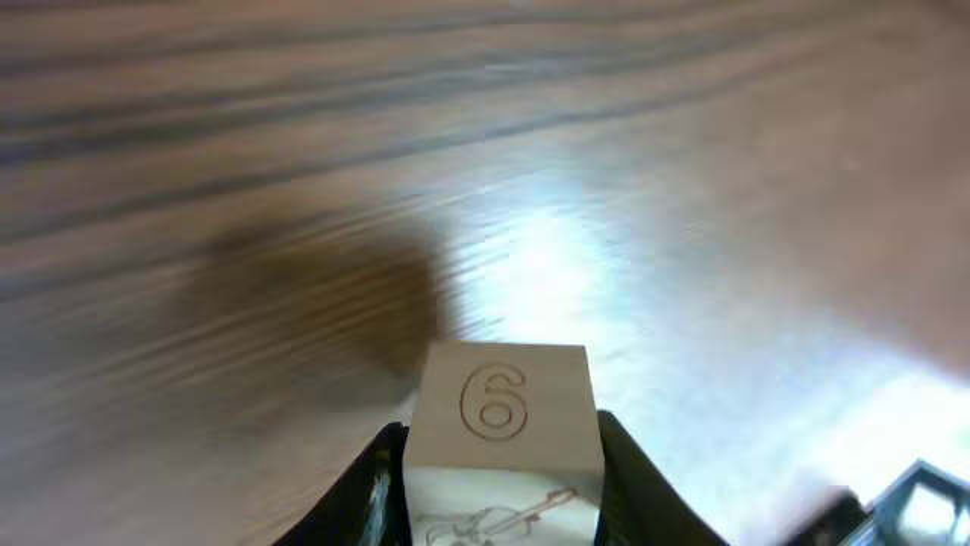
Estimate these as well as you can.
Give the two-axis move, ignoring depth, that centers the gripper on the wooden cube @ (500, 417). -> right by 3 mm / up by 21 mm
